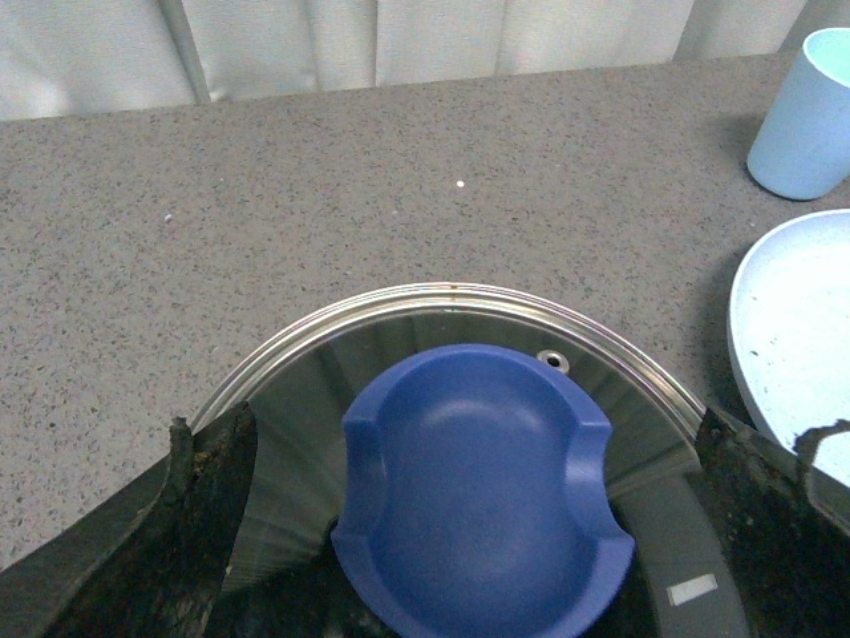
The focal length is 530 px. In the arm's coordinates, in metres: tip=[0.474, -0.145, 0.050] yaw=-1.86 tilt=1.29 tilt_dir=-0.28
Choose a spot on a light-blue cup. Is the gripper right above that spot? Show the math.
Light-blue cup: pixel (798, 158)
Where the gripper would land: (473, 449)
Error right in the image ≈ 0.225 m
Error up in the image ≈ 0.251 m
Image right, in the arm's axes = (cos(yaw), sin(yaw)) = (cos(-1.86), sin(-1.86)) = (-0.285, -0.958)
Image up, in the arm's axes = (-sin(yaw), cos(yaw)) = (0.958, -0.285)
Move = error right × image right + error up × image up = 0.225 × (-0.285, -0.958) + 0.251 × (0.958, -0.285) = (0.176, -0.287) m
New position = tip + move = (0.474, -0.145) + (0.176, -0.287) = (0.650, -0.432) m
Length of the move = √(0.176² + (-0.287)²) = 0.337 m
Lined up (within 0.02 m)? 0.337 ≥ 0.02, so no
